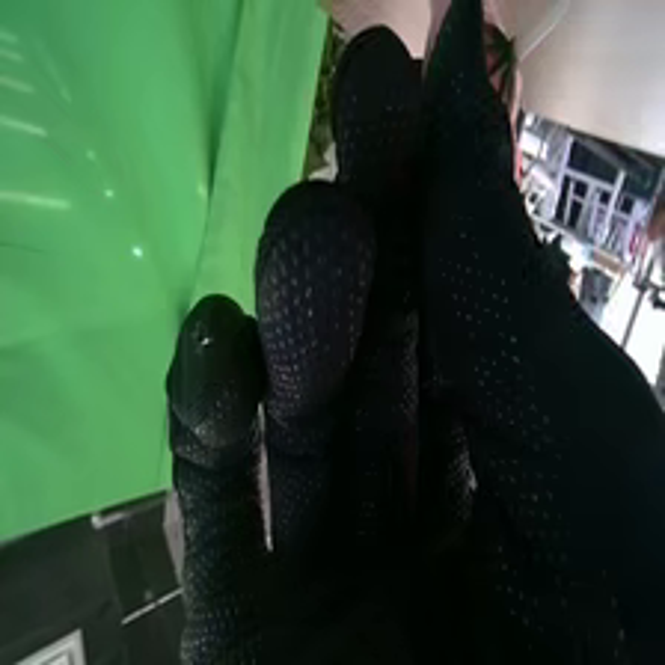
Q1. I'd like the distance from the camera to point <176, 146>. (Unit: centimetres)
A1. 104

Q2. Point <43, 158>: less than 42 cm from camera?
A2. no

Q3. Work out how far point <96, 571> is from point <129, 351>. (Unit: centimetres)
A3. 150

Q4. What distance separates point <161, 319> from the camera (centimetres)?
A4. 115

